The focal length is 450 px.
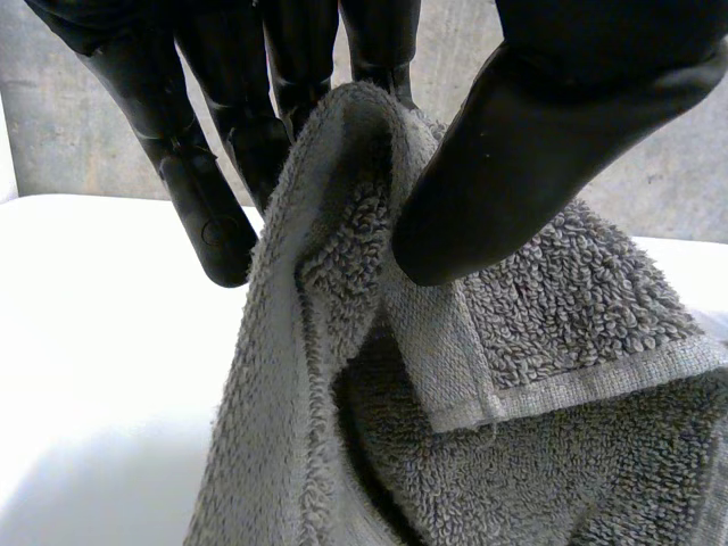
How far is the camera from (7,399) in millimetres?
282

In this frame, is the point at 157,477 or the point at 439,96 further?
the point at 439,96

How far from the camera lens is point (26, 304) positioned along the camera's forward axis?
361 mm

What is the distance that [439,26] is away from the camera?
61.0cm

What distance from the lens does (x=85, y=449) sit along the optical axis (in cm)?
26.7

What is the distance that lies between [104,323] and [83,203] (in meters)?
0.290

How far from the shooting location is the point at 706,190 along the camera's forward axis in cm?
80.0

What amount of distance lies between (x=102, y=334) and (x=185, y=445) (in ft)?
0.417

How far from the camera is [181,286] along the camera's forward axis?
1.404 ft

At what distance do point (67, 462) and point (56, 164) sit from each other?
475mm

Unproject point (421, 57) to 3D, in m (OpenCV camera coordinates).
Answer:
(0.079, -0.307, 0.621)

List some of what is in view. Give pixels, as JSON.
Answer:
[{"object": "towel", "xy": [340, 296]}]

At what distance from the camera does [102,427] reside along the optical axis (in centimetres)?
28.1

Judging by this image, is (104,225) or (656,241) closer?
(104,225)

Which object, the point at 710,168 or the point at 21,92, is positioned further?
the point at 710,168

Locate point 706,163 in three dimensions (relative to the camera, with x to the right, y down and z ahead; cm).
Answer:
(60.0, -20.0, 77.6)

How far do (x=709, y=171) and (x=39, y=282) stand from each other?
0.999m

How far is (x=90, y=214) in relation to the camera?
1.777ft
